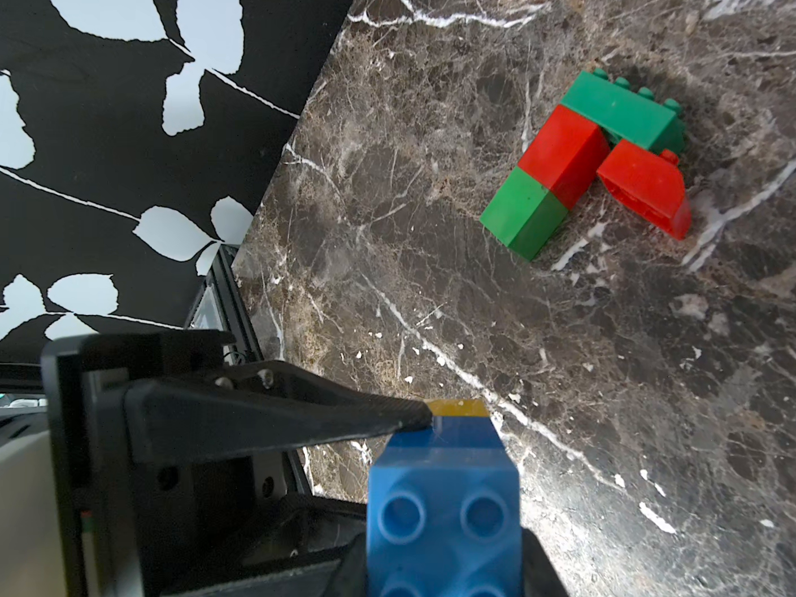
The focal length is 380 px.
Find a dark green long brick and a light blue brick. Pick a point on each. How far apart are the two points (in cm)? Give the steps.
Dark green long brick: at (622, 110), depth ≈ 20.0 cm
Light blue brick: at (443, 571), depth ≈ 7.8 cm
Gap in the image plane ≈ 18.2 cm
Depth gap = 20.0 − 7.8 = 12.2 cm
Total distance = √(gap in the image plane² + depth gap²) = √(18.2² + 12.2²) = 21.9 cm
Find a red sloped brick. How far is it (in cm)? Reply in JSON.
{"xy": [643, 184], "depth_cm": 18.8}
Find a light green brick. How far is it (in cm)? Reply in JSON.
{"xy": [525, 210], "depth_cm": 22.9}
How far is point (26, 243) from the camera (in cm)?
48.5
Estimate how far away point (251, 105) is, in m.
0.515
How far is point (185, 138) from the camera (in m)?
0.500
